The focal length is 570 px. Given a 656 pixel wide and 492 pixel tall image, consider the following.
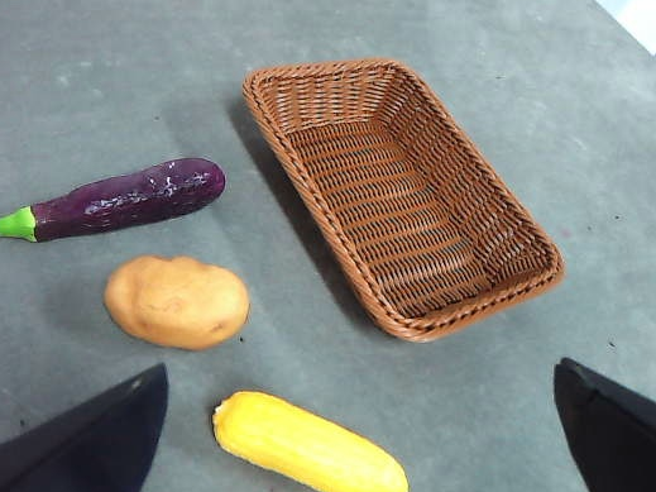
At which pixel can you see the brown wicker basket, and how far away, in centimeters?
(394,190), 57.1 centimeters

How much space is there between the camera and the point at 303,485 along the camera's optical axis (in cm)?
38.4

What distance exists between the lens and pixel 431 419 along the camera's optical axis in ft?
1.440

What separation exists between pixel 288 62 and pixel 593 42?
0.561m

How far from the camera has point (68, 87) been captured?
1.799 feet

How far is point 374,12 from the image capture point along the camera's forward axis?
0.786m

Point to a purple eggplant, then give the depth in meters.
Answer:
[118, 199], 0.447 meters

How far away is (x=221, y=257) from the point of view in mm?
480

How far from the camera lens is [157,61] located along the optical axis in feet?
1.982

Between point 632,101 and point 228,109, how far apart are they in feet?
2.014

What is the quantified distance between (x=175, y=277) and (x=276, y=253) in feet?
0.405

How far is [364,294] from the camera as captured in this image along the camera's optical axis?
420 mm

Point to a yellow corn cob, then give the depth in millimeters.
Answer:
[310,445], 363 millimeters

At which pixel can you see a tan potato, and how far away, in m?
(178, 302), 0.381 m

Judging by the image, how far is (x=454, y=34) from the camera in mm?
813

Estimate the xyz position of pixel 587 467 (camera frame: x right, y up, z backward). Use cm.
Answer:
(5.3, -4.5, -11.3)

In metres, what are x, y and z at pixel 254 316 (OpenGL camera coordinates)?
(-0.057, -0.056, -0.453)

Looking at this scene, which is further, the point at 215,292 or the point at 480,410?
the point at 480,410

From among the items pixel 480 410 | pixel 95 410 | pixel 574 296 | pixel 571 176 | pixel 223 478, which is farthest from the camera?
pixel 571 176

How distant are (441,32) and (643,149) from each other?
0.323 m

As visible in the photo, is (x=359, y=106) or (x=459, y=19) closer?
(x=359, y=106)
